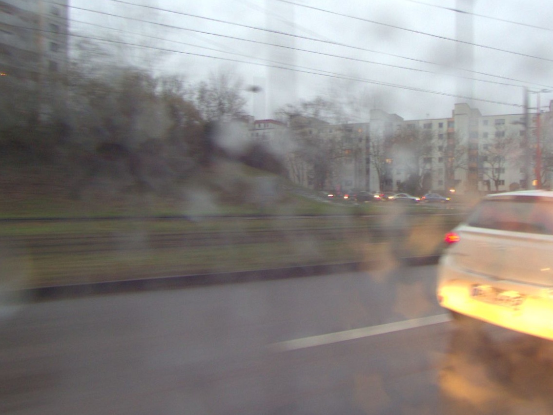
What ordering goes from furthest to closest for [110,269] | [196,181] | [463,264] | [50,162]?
[196,181]
[50,162]
[110,269]
[463,264]

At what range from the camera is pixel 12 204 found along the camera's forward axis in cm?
2789

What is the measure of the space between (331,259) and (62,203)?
24.6 metres

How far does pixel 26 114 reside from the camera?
37.5 meters

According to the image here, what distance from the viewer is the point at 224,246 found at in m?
10.4

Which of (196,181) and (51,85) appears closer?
(51,85)

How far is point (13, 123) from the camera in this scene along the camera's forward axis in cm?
3387

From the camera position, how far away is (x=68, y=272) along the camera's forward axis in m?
7.06

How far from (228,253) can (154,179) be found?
91.2 feet

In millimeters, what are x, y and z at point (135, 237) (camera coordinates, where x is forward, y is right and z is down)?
(12541, -3605, 735)

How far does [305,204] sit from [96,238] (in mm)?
27365

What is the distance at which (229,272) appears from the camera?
25.2 feet

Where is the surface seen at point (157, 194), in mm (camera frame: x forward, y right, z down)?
(33693, -8199, -918)

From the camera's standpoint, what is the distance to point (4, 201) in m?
28.0

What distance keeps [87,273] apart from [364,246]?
18.5ft

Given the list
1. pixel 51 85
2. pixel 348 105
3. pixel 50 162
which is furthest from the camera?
pixel 50 162

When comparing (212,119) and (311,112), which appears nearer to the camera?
(311,112)

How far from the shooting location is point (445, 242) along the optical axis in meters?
3.93

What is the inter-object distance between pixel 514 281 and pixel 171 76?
18.5m

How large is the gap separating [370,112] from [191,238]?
15.6 metres

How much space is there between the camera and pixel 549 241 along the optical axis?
3510 millimetres

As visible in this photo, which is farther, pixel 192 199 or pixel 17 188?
pixel 192 199

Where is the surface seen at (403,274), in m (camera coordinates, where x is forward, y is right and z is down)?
(4.28, 1.14, 0.57)
